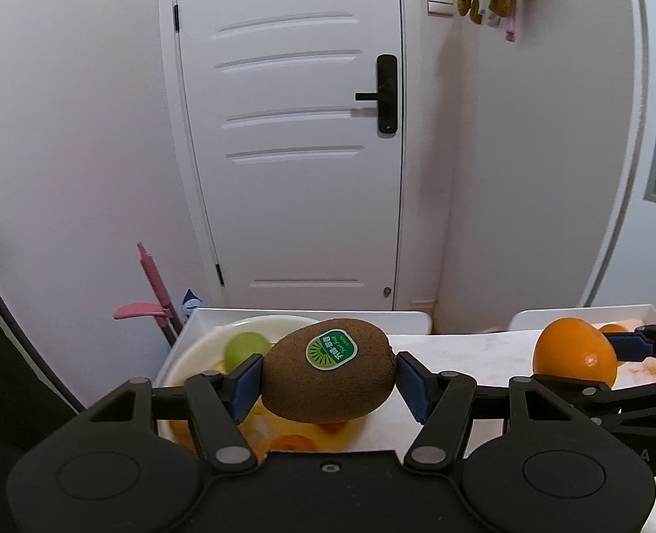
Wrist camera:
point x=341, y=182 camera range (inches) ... 46.4
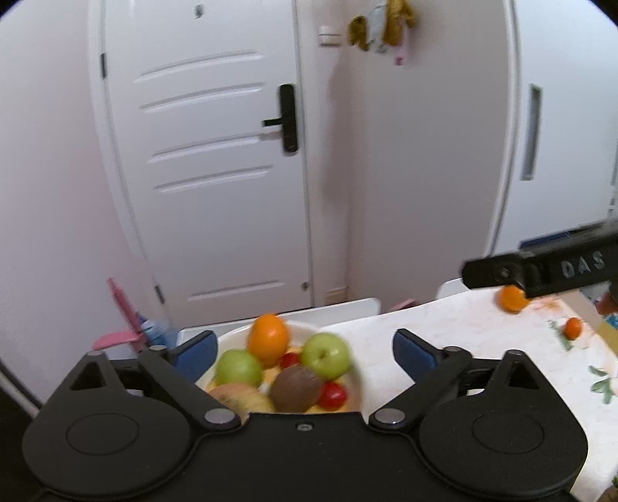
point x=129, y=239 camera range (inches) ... 43.7
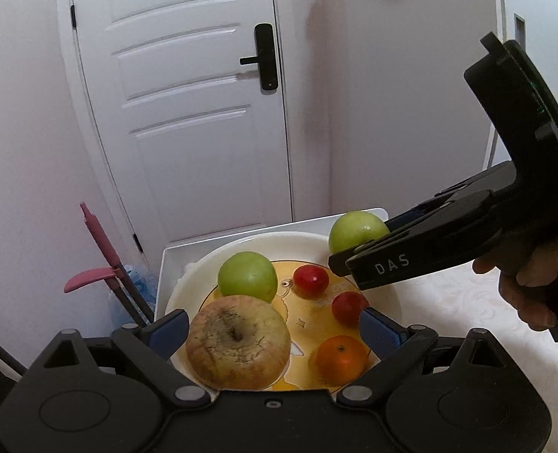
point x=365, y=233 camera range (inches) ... 8.2
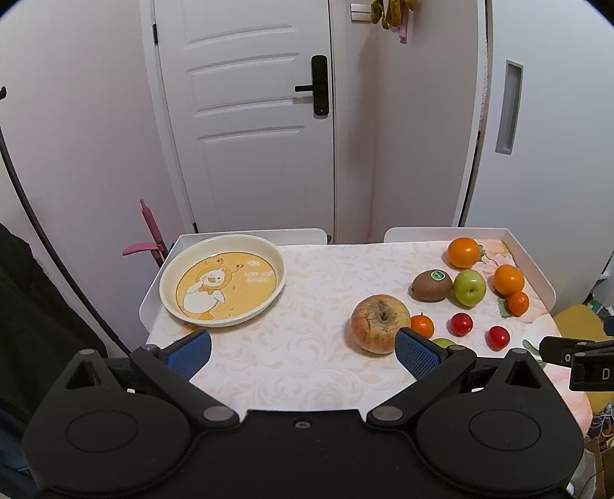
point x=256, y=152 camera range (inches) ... 49.6
